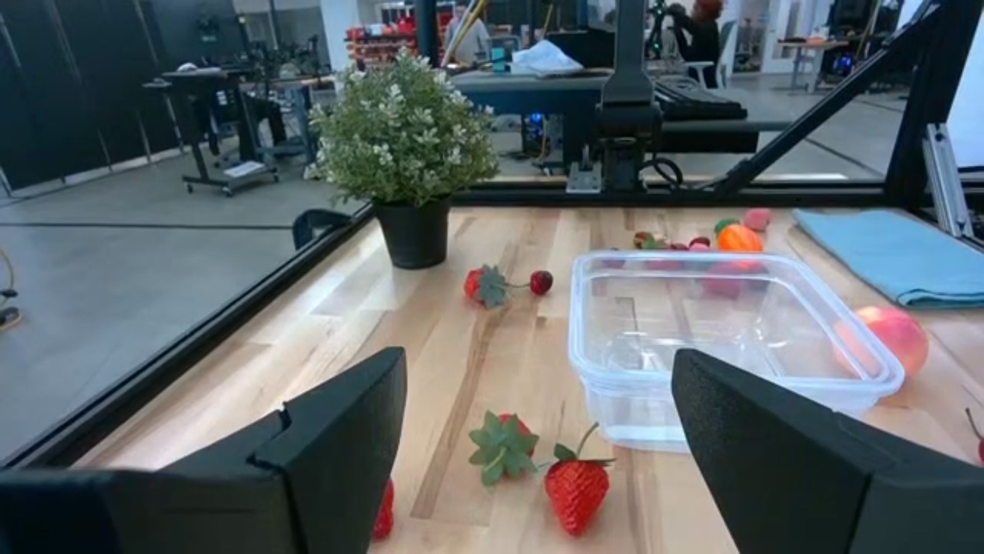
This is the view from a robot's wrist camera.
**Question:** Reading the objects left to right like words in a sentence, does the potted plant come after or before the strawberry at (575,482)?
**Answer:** before

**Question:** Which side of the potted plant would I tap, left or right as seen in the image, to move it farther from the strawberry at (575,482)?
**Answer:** right

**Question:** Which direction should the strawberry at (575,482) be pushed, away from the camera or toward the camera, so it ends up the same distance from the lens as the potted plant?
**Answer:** away from the camera

